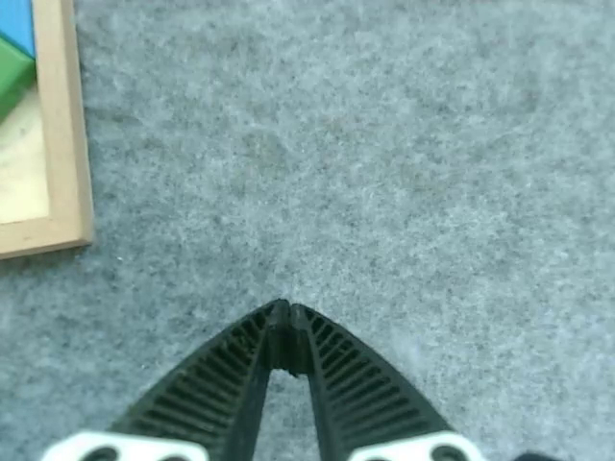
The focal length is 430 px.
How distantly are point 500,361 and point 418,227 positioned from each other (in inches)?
1.87

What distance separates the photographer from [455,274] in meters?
0.137

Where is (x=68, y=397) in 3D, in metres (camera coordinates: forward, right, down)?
(0.130, -0.075, 0.050)

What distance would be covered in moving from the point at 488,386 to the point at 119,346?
0.370ft

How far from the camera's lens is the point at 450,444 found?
7.7 cm

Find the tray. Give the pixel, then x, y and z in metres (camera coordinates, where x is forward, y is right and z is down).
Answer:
[61, 144], at (0.135, -0.080, -0.027)

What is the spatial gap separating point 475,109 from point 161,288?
117 mm

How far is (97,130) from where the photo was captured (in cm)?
14.4

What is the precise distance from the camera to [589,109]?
0.144 meters

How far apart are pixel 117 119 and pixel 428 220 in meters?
0.107

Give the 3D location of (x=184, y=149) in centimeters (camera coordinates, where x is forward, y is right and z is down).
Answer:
(14.2, -4.4, -2.7)

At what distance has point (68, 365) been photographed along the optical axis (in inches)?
5.20

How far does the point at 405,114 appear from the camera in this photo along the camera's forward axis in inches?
5.66

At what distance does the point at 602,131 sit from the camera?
0.468ft

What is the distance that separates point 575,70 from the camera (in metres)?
0.146
